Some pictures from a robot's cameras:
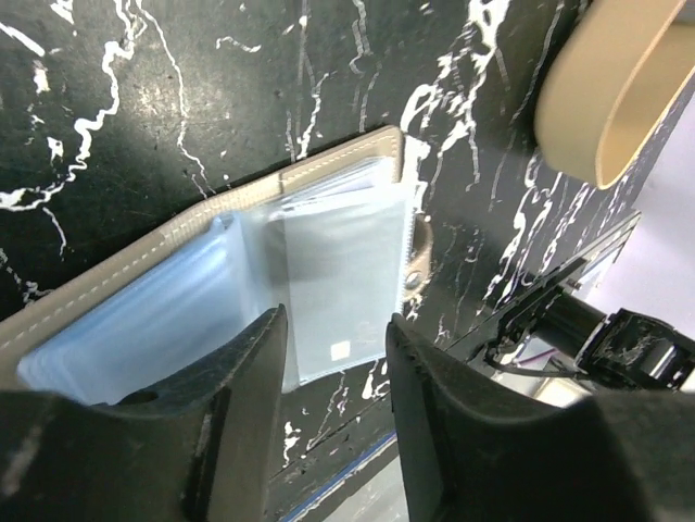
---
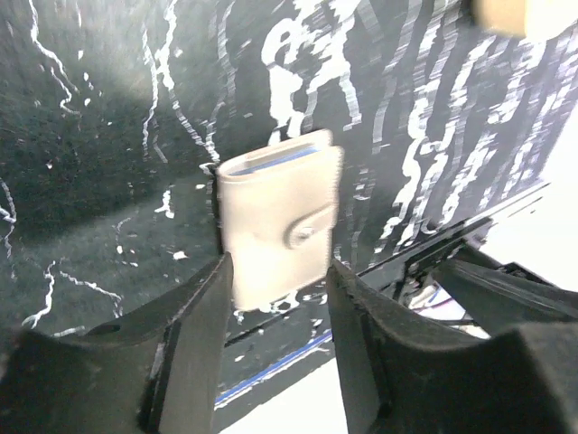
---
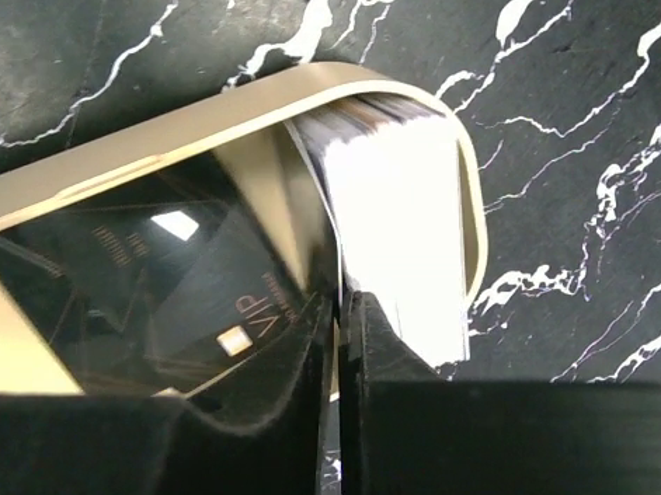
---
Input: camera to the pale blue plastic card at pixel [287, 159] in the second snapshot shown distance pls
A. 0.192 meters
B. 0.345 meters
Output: A
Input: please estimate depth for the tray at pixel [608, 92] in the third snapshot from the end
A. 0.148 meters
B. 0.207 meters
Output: B
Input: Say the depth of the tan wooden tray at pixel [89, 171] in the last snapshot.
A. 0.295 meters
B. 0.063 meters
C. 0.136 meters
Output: C
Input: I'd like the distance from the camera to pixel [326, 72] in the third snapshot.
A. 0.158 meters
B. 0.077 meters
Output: A
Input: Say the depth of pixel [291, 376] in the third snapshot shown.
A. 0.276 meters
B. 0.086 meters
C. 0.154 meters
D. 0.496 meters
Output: B
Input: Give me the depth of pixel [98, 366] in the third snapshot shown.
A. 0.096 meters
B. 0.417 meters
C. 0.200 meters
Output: C
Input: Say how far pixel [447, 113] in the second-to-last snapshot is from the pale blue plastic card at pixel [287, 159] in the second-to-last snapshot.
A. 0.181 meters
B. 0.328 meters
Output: A
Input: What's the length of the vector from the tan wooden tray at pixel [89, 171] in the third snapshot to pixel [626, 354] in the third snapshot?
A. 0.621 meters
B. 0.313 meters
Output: B
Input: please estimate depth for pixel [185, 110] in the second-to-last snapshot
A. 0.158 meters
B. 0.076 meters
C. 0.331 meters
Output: A
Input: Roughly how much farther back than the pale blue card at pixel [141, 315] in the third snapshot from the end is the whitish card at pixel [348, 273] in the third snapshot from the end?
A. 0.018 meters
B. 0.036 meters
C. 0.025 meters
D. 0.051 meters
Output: D
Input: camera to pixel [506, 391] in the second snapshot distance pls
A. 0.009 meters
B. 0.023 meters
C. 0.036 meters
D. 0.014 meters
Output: C
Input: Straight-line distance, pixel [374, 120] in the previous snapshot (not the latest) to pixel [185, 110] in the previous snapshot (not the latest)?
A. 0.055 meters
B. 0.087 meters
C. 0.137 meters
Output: C
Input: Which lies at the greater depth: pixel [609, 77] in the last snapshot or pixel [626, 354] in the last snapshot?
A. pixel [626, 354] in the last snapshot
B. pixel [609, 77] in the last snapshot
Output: A
